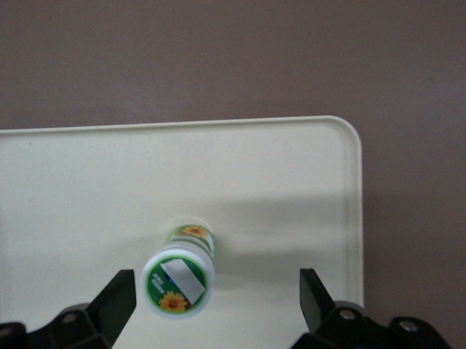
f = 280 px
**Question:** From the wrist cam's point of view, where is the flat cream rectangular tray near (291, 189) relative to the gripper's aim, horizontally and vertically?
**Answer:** 0.067 m to the right, then 0.020 m up

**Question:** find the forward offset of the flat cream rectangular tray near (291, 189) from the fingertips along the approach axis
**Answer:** around 0.142 m

